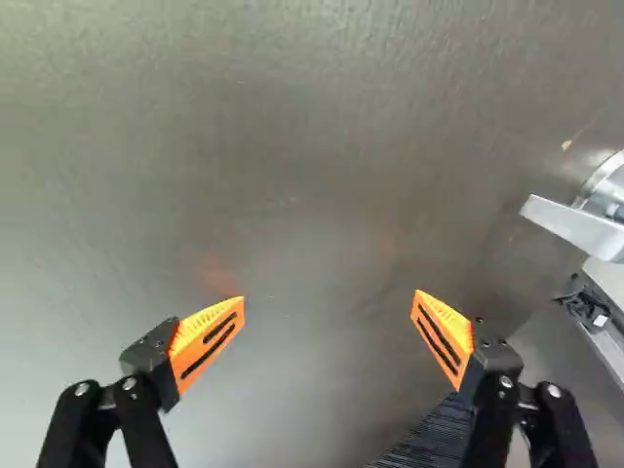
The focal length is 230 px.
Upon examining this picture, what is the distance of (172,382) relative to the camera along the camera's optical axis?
4.37 inches

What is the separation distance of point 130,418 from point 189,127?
135 mm

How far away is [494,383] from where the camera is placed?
0.333ft

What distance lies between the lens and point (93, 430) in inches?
3.34

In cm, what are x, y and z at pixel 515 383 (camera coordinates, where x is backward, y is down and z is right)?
(-10.2, 6.3, 8.8)

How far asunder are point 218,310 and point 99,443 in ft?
0.255

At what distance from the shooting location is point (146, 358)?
0.336 feet

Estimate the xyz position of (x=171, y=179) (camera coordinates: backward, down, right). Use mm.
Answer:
(-131, -37, -85)

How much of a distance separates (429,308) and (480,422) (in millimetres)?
73

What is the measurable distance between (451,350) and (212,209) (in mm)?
165

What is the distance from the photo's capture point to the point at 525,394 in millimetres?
101

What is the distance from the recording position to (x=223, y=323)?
0.162 meters

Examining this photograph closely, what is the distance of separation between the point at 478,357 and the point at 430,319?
4.4cm

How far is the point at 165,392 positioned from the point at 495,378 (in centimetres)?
15.3

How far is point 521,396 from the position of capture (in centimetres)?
9.9

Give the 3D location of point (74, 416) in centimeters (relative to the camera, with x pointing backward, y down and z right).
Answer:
(-8.4, 6.6, -9.4)

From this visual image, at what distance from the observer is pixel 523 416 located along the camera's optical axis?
0.100 metres

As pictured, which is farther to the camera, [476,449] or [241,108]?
[241,108]

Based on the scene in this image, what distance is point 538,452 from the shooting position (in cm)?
9.0

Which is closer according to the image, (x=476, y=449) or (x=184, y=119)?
(x=476, y=449)

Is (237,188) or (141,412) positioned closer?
(141,412)
